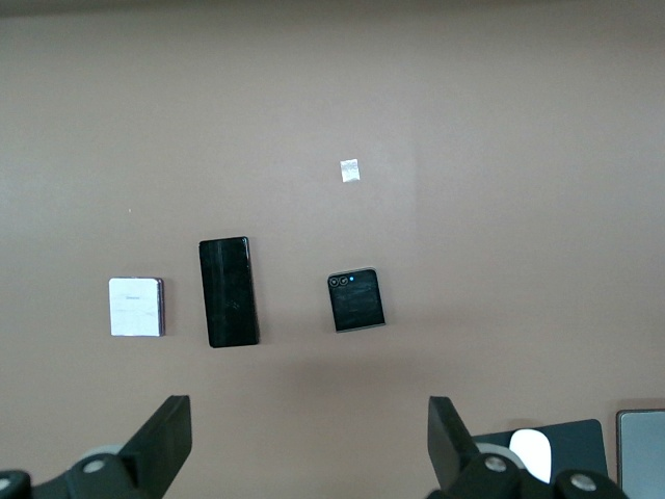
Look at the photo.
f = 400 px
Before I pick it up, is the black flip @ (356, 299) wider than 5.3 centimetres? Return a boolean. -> True
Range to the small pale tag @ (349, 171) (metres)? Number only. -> 0.566
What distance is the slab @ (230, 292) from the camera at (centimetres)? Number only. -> 58.3
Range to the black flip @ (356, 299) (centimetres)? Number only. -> 57.8
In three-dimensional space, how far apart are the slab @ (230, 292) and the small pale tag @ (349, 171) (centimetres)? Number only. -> 24.4
